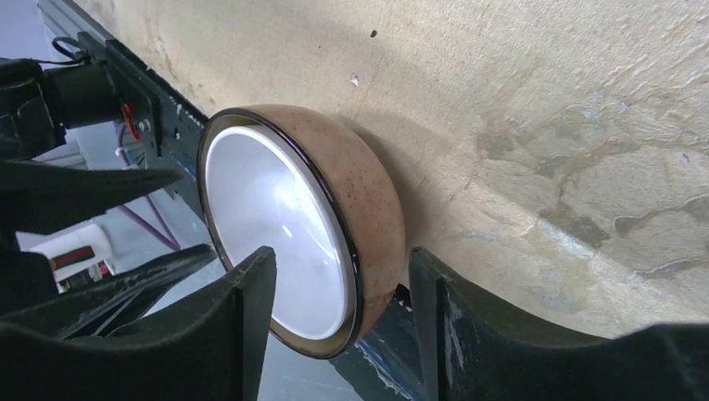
### How far is pixel (x=79, y=43) from me, looking through this camera?
(A) 137.3 cm
(B) 80.9 cm
(C) 47.7 cm
(D) 28.1 cm
C

### How far away does pixel (x=517, y=21) sit from the point where this was shot?
(A) 6.8 cm
(B) 14.4 cm
B

### How much distance separates the camera from pixel (x=432, y=34)?
(A) 16.9 cm
(B) 33.5 cm
(C) 23.8 cm
(D) 47.1 cm
A

### In terms of distance from the camera, does pixel (x=193, y=163) exceed pixel (x=27, y=168)?
(A) No
(B) Yes
B

